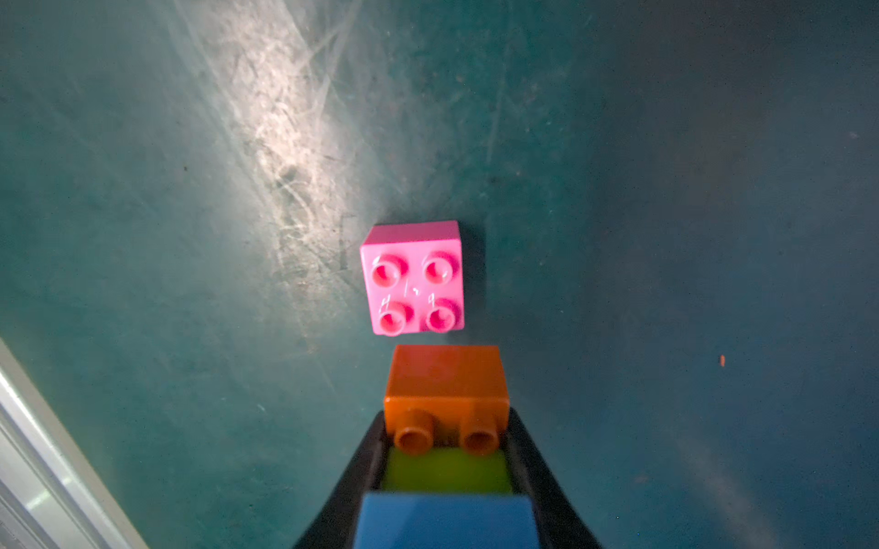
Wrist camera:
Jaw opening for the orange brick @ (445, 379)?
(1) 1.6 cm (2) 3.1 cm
(2) 3.1 cm

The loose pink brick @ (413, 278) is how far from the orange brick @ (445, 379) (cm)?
3.1 cm

